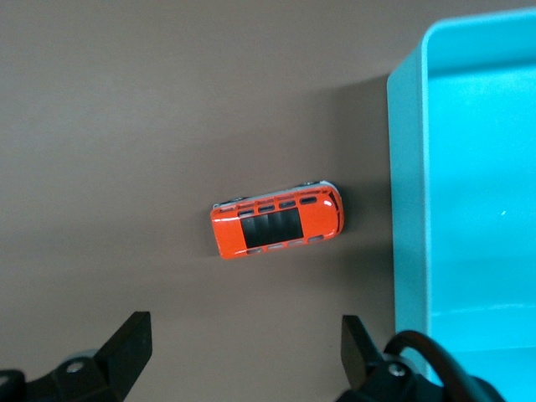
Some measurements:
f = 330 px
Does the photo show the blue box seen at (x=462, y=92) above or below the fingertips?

Above

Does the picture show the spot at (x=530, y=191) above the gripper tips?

Yes

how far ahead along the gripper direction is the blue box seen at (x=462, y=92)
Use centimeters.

~15.5 cm

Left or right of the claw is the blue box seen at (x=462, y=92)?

Right

